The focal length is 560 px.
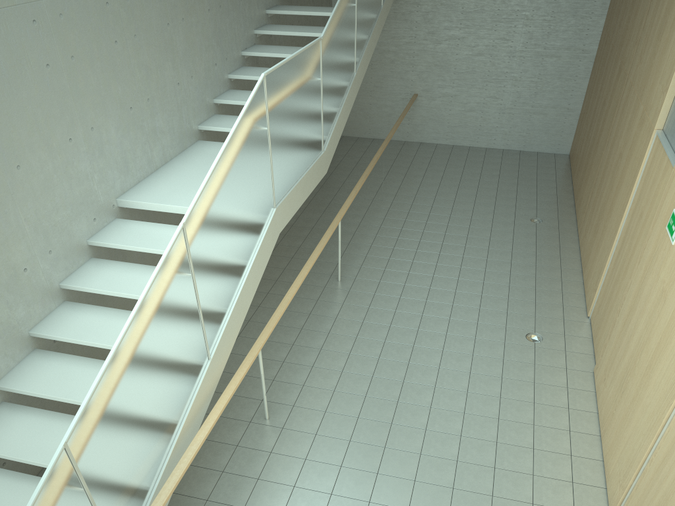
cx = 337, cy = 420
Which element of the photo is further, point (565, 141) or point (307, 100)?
point (565, 141)

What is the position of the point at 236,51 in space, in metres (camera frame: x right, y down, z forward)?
(-1.25, -4.57, 6.92)

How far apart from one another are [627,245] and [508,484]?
109 inches

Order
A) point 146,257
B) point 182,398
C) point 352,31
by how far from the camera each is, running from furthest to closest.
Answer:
point 352,31
point 146,257
point 182,398

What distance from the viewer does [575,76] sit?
9.91m

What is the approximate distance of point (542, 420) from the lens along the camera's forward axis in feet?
17.4

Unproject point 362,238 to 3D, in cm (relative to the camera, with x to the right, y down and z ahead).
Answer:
(37, -263, 810)

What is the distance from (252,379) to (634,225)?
13.2 ft

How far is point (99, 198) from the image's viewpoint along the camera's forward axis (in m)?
4.95

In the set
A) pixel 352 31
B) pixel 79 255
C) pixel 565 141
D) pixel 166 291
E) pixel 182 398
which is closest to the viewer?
pixel 166 291

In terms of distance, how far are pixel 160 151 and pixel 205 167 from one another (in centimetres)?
48

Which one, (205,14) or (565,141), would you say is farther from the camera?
(565,141)

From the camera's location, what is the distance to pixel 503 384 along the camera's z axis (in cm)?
568

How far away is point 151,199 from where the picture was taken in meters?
5.17

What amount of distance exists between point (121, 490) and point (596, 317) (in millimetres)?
5357

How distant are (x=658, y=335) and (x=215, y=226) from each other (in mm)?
3272

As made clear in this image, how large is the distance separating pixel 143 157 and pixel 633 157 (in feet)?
16.3

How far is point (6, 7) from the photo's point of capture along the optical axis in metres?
3.72

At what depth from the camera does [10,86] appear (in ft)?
12.6

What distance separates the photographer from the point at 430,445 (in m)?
5.05

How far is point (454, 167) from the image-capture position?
10225mm

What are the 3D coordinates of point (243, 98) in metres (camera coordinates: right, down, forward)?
(-1.11, -3.80, 6.61)

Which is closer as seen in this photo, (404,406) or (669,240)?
(669,240)
